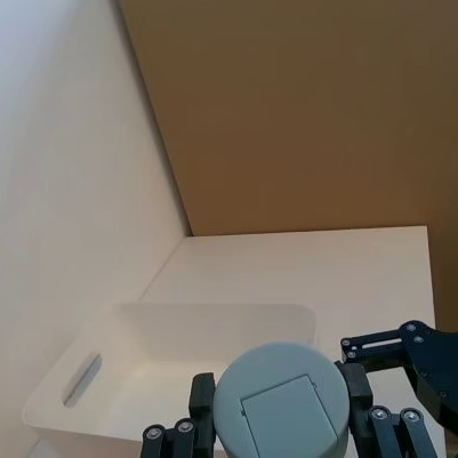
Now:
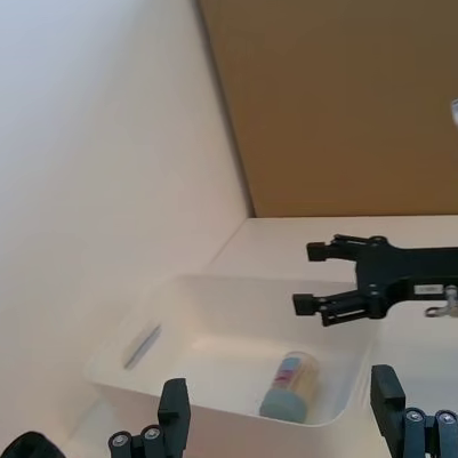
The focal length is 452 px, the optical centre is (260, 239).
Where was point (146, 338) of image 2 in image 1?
[87, 372]
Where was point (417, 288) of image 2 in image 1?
moved
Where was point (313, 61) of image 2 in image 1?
[242, 84]
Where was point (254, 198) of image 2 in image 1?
[189, 216]
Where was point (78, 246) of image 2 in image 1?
[8, 282]
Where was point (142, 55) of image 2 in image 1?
[68, 80]
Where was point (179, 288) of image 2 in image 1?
[119, 317]
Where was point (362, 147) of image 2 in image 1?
[293, 166]
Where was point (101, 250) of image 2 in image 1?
[33, 284]
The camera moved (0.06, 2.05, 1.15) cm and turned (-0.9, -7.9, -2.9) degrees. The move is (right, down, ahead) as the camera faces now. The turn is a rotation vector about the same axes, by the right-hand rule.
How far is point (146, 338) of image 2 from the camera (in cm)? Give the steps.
Same point in image 1: (87, 372)
Lens distortion: small
Corrected for the turn = (87, 372) rotated by (0.9, 7.9, 2.9) degrees = (150, 352)
Shift in y = 352 - 338 = 14 px
Pixels from centre = 352 - 239 = 113 px
Depth = (focal length * move down - pixels from centre * move ahead) / shift = (452 * 2.05 - 113 * 1.15) / 14 = (926.6 - 129.95) / 14 = 796.65 / 14 = 56.9 cm
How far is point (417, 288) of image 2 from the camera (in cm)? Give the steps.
Same point in image 1: it moved, so can't triangulate
Depth by eye: about 36.3 cm
